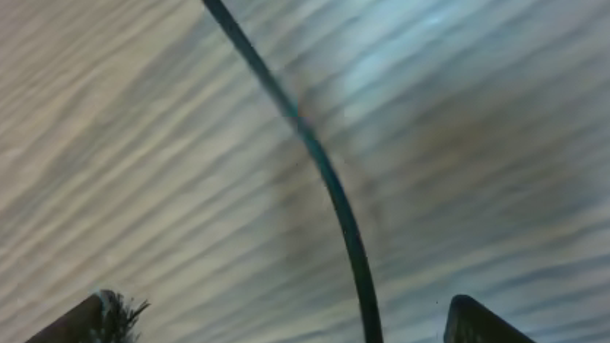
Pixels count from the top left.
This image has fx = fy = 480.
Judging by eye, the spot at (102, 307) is 8 centimeters from the camera.
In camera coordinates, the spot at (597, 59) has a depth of 14 centimeters.
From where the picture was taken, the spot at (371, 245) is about 17 centimeters away.
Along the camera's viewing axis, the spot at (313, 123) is 16 centimeters out.
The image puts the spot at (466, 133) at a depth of 15 centimeters.
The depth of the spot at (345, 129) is 16 centimeters.
